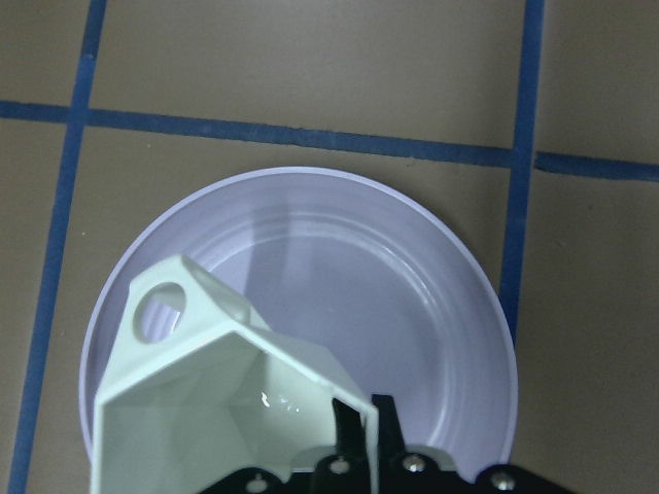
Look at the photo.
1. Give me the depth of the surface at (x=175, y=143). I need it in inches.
10.0 inches, roughly.
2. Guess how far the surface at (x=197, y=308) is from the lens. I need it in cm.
It's 13.9 centimeters away.
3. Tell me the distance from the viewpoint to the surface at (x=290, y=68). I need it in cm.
Depth: 25.4 centimeters.
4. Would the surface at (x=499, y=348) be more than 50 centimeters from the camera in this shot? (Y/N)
N
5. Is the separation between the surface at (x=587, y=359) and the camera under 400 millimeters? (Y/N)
Y
